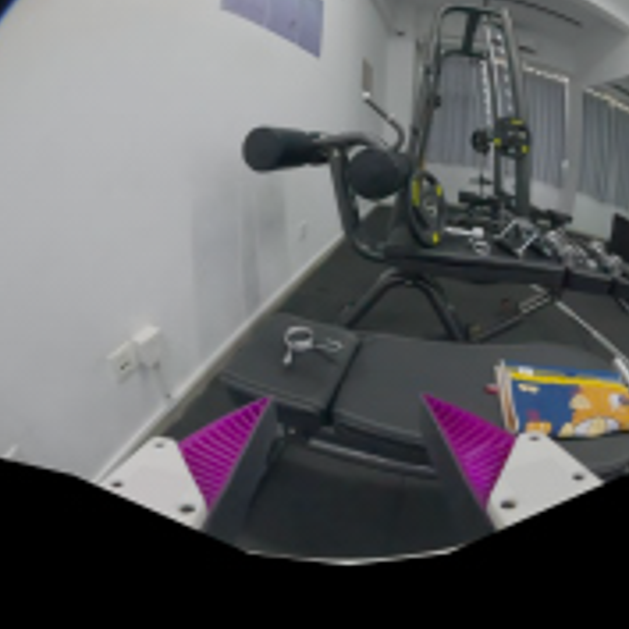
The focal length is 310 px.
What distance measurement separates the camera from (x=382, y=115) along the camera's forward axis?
0.90m

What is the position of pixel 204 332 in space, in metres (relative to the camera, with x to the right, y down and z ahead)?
(-0.452, 0.079, 1.221)

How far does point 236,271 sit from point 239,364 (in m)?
0.84

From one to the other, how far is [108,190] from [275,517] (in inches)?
39.52

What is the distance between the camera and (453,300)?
6.211ft

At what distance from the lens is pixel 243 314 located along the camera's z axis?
1.49 metres

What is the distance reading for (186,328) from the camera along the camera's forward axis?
110.6cm

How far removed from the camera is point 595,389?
16.26 inches

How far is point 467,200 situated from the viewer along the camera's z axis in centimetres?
260.5

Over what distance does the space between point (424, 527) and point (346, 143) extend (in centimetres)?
126.5

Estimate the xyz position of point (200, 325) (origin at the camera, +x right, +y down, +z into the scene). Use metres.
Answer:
(-0.456, 0.050, 1.190)

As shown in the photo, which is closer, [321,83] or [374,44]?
[321,83]

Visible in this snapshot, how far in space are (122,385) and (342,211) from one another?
3.206ft

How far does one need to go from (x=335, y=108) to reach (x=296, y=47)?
31.24 inches

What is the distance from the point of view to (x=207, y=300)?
1.20m

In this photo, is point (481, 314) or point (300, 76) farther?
point (481, 314)

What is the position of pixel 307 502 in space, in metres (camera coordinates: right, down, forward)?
(-0.037, 0.566, 0.806)

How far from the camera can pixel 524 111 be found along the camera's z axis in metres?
1.50

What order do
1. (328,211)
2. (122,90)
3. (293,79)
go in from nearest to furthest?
(122,90) → (293,79) → (328,211)

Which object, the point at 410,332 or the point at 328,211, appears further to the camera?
the point at 328,211

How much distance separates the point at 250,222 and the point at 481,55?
3.27m

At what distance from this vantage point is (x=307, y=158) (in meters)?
0.99

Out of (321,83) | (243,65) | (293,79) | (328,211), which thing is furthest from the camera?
(328,211)
